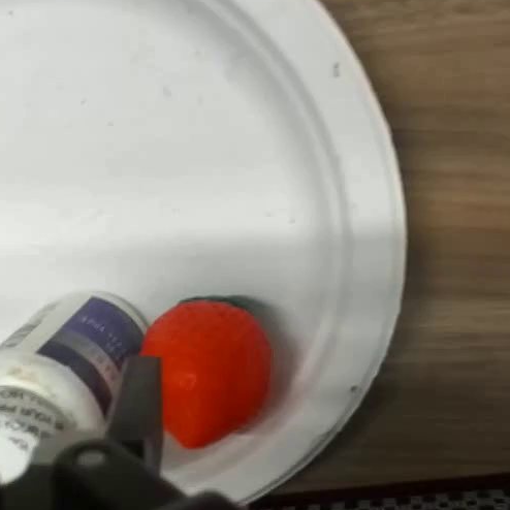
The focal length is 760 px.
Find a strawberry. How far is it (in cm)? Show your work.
Location: (212, 373)
Edges: (193, 301), (231, 434)
Span in the image = sqrt((231 - 193)**2 + (434 - 301)**2) = 138 px
True span ~ 4.1 cm
Depth = focal length * true span / span in the image = 760 * 4.1 / 138 = 22.6 cm
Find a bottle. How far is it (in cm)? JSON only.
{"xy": [26, 388], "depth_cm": 19.3}
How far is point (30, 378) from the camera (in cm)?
19.6
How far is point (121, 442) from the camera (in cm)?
12.4
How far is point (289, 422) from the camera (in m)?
0.25
